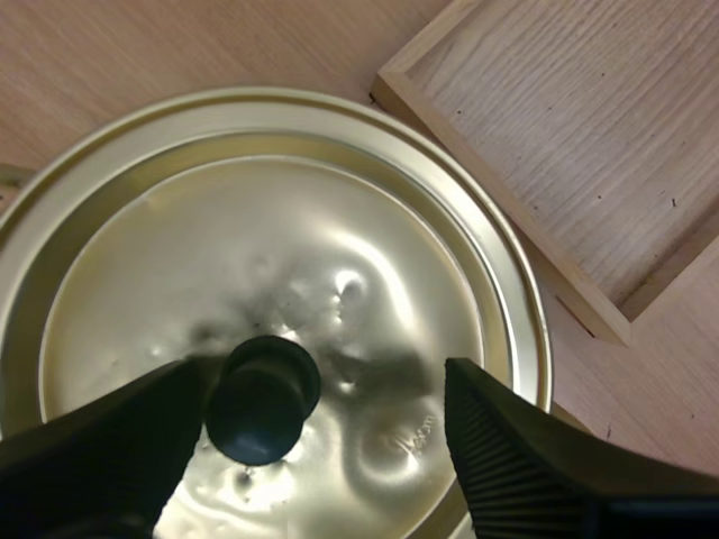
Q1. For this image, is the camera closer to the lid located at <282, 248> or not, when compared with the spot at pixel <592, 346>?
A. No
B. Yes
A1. B

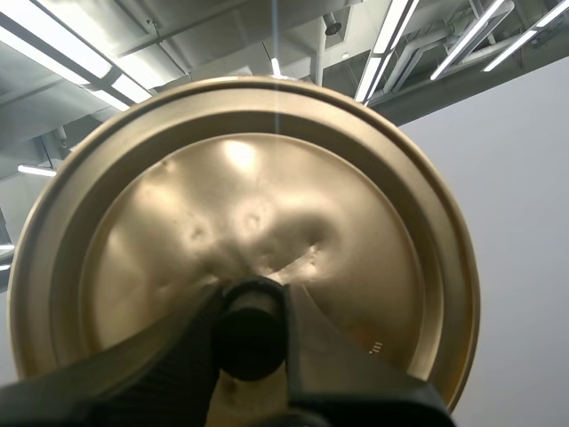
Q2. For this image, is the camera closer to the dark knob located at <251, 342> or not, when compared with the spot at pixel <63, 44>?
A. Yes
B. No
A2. A

